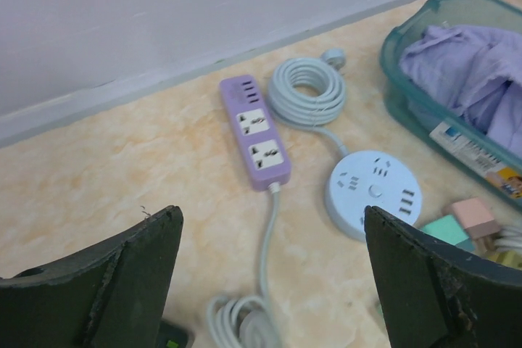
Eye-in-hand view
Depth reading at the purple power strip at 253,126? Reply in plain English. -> Roughly 389 mm.
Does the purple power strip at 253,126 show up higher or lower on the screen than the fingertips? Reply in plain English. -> In the image, the purple power strip at 253,126 appears higher than the fingertips.
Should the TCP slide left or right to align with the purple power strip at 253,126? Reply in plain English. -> Looks like left.
